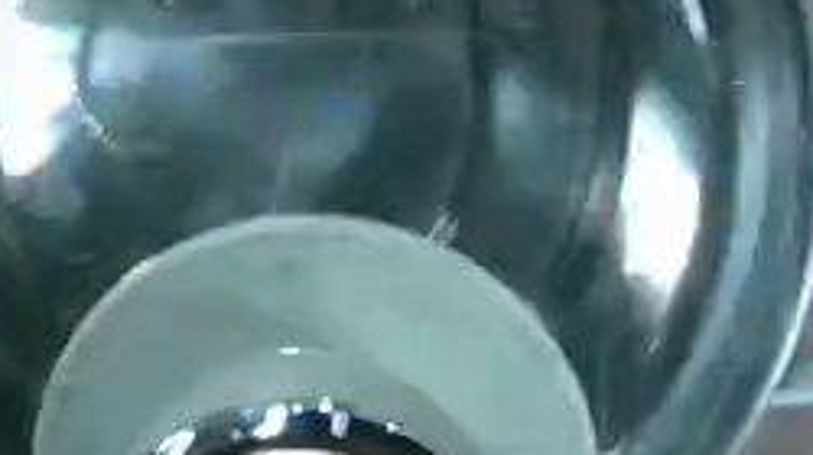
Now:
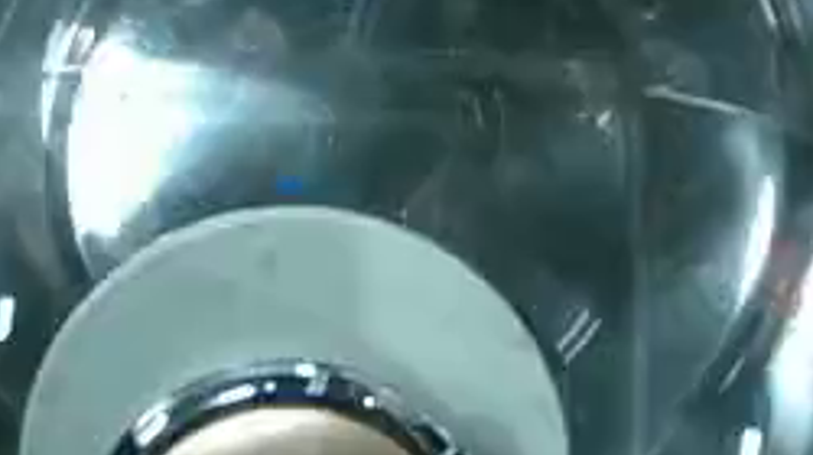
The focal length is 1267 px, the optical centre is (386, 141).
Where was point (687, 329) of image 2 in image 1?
[520, 209]
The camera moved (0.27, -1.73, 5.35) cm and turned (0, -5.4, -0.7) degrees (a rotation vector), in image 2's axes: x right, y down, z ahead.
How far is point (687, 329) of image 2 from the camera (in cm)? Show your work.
Match in image 1: (520, 209)
Lens distortion: small
Corrected for the turn = (520, 209) rotated by (0, 5.4, 0.7) degrees = (641, 212)
Disparity in y = 212 − 329 = -117 px
Pixels from centre = 212 − 141 = 71 px
Depth = (focal length × move down − pixels from centre × move ahead) ÷ disparity = (1267 × (-1.73) − 71 × 5.35) ÷ (-117) = (-2191.91 − 379.85) ÷ (-117) = -2571.76 ÷ (-117) = 22.0 cm
